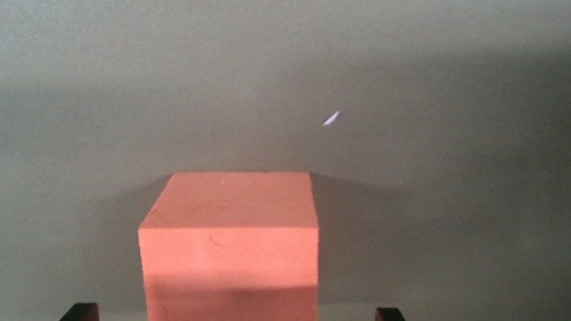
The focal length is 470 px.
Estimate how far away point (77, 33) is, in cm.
19.6
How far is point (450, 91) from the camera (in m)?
0.200
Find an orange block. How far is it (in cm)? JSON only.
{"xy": [229, 239], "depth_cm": 15.6}
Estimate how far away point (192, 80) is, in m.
0.201
